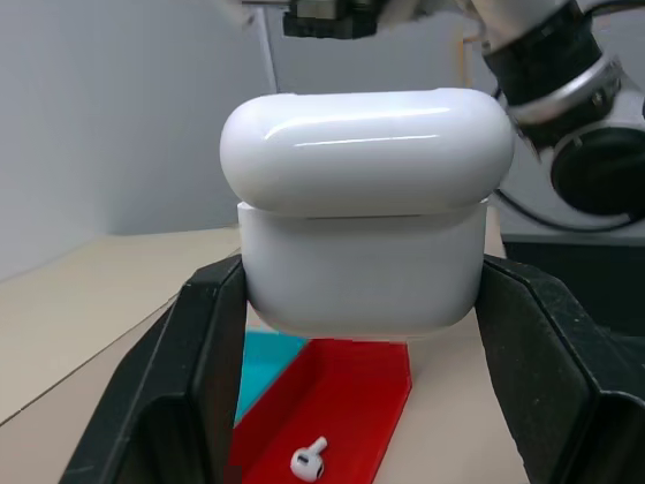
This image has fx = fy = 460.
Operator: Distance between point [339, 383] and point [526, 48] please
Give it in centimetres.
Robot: roughly 24.2cm
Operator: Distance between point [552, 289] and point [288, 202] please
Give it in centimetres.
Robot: roughly 4.6cm
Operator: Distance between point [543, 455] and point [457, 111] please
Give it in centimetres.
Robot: roughly 5.5cm
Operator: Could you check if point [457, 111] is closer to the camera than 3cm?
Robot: nope
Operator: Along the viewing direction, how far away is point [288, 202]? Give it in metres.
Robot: About 0.079m from the camera.
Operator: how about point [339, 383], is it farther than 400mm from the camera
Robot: nope
